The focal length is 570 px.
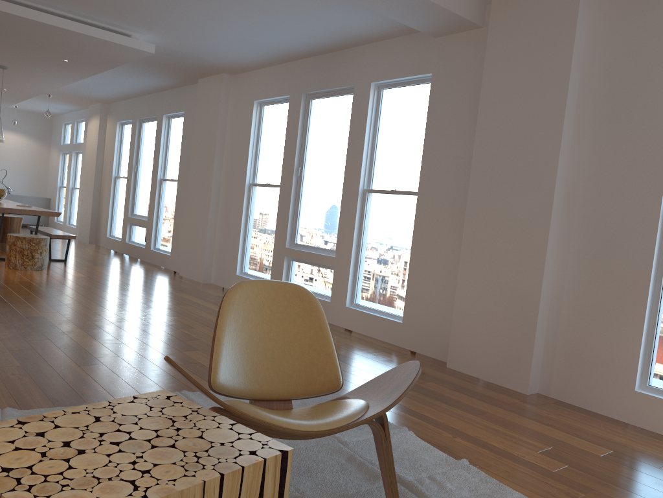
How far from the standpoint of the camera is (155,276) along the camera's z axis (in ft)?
25.0

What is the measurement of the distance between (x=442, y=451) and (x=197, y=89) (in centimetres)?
646

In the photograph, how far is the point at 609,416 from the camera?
358 centimetres

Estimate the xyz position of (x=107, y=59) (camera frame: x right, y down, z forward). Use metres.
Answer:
(-2.53, -2.14, 6.49)

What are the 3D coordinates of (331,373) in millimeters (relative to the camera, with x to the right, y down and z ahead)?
(1, 514, 2381)

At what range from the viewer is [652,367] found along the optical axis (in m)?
3.48

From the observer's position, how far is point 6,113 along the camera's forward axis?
13.4m

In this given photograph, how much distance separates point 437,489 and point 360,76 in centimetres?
414

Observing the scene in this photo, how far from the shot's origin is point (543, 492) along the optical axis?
2.40m

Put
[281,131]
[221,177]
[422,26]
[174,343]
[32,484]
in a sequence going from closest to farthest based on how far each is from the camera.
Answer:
[32,484] < [174,343] < [422,26] < [281,131] < [221,177]

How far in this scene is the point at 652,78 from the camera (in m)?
3.48

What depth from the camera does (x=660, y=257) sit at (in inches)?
136

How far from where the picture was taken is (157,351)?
155 inches

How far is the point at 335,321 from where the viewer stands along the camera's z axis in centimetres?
561

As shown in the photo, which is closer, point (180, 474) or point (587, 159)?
point (180, 474)

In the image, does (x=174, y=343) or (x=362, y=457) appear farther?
(x=174, y=343)

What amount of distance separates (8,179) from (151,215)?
21.4 ft

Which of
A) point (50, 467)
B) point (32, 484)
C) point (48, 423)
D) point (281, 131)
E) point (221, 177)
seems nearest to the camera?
point (32, 484)

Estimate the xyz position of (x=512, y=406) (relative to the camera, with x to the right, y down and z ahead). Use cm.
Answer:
(112, 98, 356)

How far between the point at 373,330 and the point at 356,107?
2.13 meters

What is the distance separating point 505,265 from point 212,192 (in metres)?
4.44

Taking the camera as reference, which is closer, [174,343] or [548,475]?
[548,475]

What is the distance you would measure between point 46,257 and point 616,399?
6.41 meters
